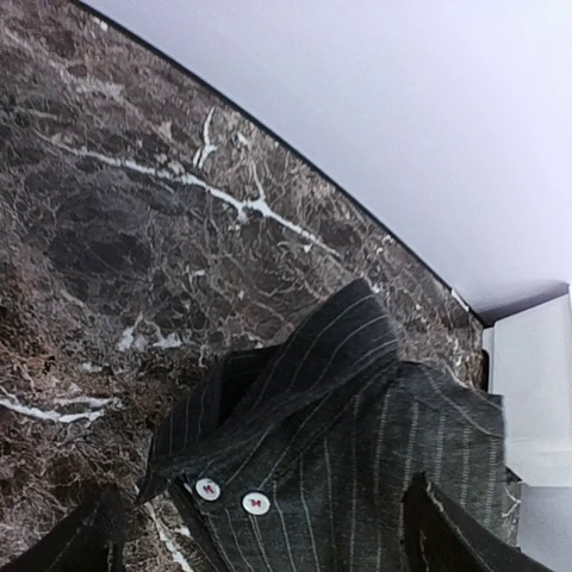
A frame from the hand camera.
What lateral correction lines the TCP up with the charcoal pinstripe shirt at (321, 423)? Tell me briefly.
Roughly 2 centimeters right.

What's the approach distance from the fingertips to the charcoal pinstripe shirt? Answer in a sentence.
It's 5 centimeters.

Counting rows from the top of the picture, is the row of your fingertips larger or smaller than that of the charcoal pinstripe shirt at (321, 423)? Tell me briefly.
The row number is larger for the fingertips.

